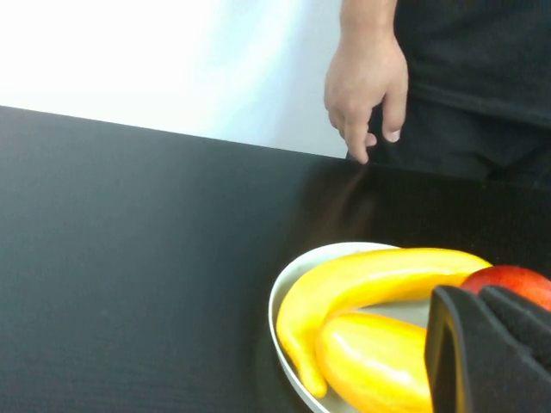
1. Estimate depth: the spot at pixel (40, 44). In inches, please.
26.6
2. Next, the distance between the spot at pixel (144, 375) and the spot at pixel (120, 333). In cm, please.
3.6
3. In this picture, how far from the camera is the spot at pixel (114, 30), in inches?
26.8
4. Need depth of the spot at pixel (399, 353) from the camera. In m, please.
0.278
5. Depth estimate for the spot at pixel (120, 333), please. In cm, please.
32.5
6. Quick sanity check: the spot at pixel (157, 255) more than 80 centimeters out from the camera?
no
